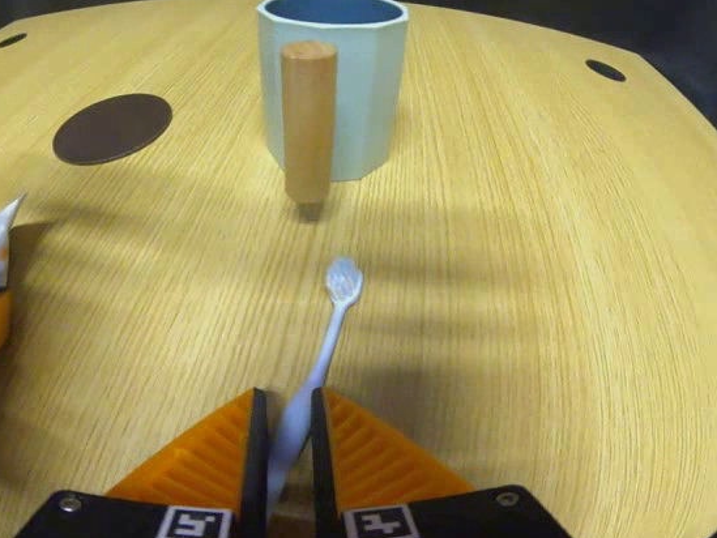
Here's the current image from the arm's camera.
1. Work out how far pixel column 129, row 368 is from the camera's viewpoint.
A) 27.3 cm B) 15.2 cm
B) 15.2 cm
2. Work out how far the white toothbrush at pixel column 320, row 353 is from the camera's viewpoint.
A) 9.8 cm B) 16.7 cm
B) 16.7 cm
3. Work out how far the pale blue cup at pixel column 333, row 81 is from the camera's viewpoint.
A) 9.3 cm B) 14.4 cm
B) 14.4 cm
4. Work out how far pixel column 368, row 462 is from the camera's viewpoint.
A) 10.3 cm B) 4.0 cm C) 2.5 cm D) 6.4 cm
A) 10.3 cm
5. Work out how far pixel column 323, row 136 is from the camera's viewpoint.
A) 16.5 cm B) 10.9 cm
A) 16.5 cm
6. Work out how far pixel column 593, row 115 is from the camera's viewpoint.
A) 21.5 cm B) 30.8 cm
B) 30.8 cm
